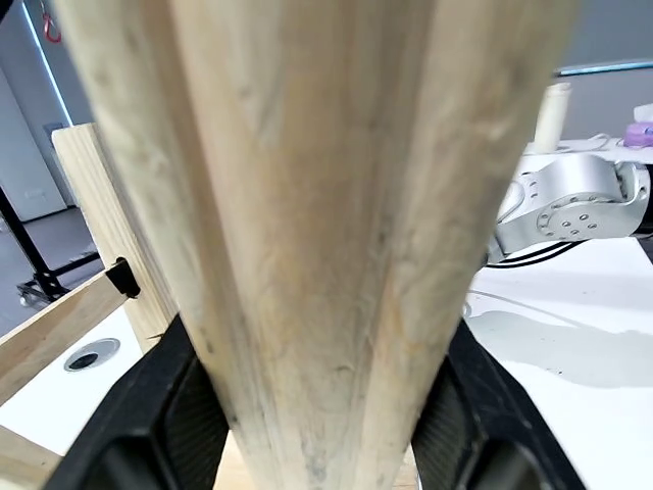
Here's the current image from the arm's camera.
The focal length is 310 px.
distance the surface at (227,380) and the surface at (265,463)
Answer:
29 mm
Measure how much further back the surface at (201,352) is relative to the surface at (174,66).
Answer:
24 mm
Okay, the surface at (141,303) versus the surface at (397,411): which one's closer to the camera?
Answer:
the surface at (397,411)
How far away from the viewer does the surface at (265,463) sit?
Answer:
75 mm
